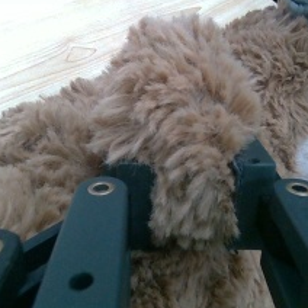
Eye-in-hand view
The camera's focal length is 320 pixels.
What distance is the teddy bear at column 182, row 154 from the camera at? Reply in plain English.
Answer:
The camera is separated from the teddy bear at column 182, row 154 by 0.084 m.
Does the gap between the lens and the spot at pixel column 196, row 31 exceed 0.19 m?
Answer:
No
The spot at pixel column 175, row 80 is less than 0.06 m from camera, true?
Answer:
No
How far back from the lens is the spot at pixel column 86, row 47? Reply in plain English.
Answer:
The camera sees the spot at pixel column 86, row 47 at a depth of 0.272 m.
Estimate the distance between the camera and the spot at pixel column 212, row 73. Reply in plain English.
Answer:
The spot at pixel column 212, row 73 lies at roughly 0.093 m from the camera.
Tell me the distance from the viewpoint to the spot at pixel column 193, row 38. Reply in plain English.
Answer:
The distance from the camera to the spot at pixel column 193, row 38 comes out to 0.100 m.
